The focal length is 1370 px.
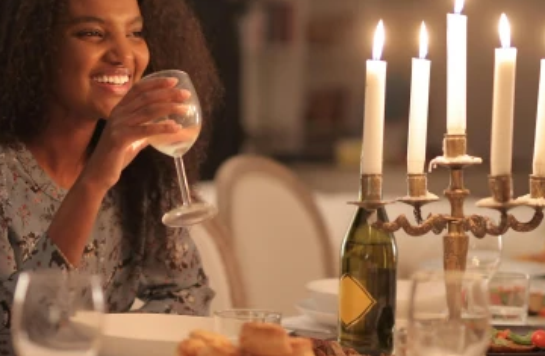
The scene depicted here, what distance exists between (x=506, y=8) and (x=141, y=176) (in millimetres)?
7518

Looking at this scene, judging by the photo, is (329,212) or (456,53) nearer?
(456,53)

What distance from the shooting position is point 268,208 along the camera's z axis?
321 centimetres

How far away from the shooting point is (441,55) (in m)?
9.62

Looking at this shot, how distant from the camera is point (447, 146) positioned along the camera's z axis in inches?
64.9

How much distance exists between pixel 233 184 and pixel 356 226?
135 cm

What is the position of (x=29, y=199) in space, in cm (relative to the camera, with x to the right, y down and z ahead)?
(-36, 3, 202)

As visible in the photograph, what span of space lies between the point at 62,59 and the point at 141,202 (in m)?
0.28

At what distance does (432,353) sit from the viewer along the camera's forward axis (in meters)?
1.26

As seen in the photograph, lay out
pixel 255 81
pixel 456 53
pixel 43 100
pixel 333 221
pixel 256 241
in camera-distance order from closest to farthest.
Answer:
pixel 456 53 → pixel 43 100 → pixel 256 241 → pixel 333 221 → pixel 255 81

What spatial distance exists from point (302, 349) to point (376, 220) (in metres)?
0.44

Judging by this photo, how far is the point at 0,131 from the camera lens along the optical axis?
2.10 metres

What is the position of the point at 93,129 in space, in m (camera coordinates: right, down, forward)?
(-0.29, -0.08, 2.18)

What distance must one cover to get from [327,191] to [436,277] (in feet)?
21.1

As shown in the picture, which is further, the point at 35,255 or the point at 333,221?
the point at 333,221

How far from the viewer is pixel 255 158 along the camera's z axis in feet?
10.6

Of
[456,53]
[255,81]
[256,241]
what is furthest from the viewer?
[255,81]

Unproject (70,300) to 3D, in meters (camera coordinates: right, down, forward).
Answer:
(-0.17, 0.10, 1.14)

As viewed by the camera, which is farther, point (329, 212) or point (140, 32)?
point (329, 212)

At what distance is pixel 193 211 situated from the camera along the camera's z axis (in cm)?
178

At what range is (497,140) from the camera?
1637 mm

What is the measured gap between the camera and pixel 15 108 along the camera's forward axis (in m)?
2.12

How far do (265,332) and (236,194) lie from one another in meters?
1.82
